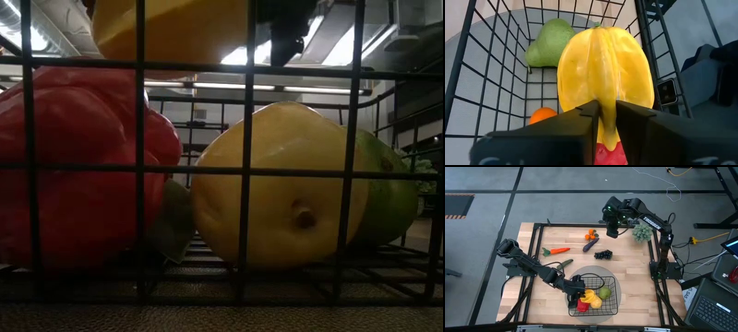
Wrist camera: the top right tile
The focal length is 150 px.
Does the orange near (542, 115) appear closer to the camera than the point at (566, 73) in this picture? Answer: No
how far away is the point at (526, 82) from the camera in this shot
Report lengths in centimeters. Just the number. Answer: 25
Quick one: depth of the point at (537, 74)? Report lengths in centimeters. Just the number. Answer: 26
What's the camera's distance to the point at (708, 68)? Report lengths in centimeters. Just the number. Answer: 57
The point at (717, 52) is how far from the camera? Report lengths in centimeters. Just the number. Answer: 64
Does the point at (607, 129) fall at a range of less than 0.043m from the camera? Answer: No
